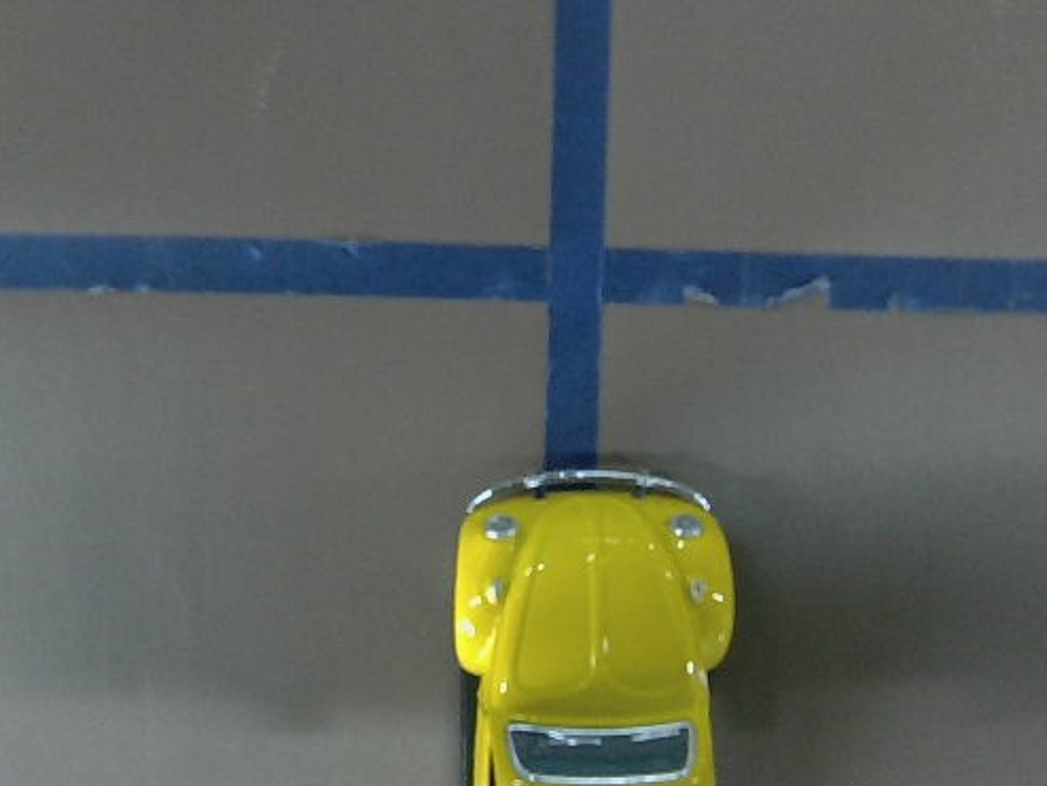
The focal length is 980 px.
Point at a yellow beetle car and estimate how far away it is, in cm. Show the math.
Pixel: (594, 579)
Endpoints: (471, 726), (708, 726)
Size in pixels = 708 − 471 = 237 px
Physical size ≈ 4.0 cm
Distance = focal length × physical size / size in pixels = 980 × 4.0 / 237 = 16.5 cm
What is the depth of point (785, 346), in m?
0.181
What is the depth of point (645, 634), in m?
0.159
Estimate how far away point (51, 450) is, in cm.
18.2
